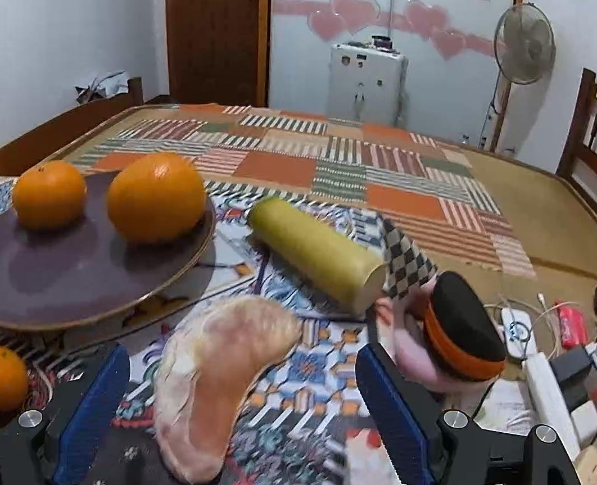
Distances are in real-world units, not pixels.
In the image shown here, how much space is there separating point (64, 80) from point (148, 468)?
2075 mm

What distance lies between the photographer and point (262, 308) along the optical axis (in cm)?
17.8

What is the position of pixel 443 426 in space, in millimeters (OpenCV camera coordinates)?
(37, 44, 72)

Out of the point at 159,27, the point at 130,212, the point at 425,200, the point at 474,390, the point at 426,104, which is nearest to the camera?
the point at 130,212

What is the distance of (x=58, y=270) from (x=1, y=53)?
1627 millimetres

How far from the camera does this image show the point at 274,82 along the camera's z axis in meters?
1.99

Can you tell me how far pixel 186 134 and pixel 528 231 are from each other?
1.00 m

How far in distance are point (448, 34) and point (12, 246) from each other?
2192 mm

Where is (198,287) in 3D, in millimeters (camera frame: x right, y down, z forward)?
(-62, 28, 210)

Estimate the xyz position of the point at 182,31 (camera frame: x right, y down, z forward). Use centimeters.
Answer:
(-85.2, -173.0, 232.5)

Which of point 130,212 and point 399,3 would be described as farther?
point 399,3

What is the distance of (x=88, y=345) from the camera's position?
0.16 m

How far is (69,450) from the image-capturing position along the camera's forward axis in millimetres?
54

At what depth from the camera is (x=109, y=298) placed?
0.17 metres

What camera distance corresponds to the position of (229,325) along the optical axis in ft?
0.53

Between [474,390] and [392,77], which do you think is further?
[392,77]

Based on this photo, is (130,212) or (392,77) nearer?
(130,212)

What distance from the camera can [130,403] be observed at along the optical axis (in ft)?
0.45

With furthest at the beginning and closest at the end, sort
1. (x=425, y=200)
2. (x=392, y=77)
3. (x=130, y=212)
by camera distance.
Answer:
(x=392, y=77), (x=425, y=200), (x=130, y=212)

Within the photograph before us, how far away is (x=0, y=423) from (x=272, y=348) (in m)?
0.15

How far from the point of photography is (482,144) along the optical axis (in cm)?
191.3

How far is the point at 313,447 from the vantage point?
0.441ft

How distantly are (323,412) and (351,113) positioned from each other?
1.72 metres
